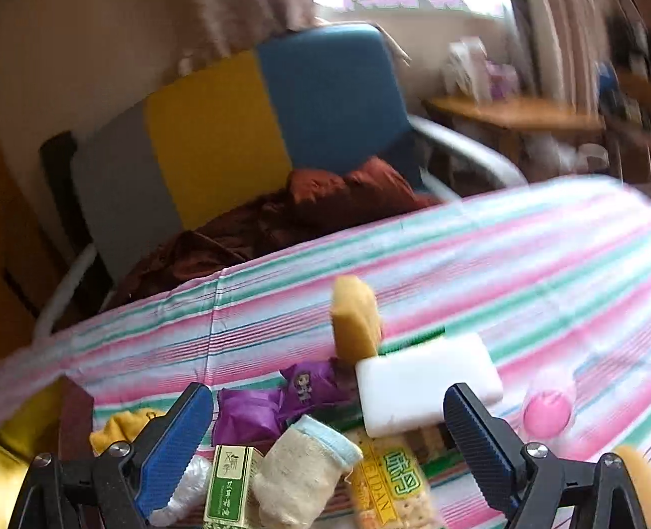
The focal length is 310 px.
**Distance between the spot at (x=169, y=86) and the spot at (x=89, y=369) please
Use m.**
0.818 m.

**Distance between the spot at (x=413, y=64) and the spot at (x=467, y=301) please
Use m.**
1.135 m.

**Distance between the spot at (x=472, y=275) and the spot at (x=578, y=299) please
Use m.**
0.124 m.

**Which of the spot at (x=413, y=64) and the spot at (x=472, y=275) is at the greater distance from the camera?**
The spot at (x=413, y=64).

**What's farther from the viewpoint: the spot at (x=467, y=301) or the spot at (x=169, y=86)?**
The spot at (x=169, y=86).

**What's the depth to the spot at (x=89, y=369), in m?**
0.341 m.

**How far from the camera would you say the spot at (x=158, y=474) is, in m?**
0.062 m.

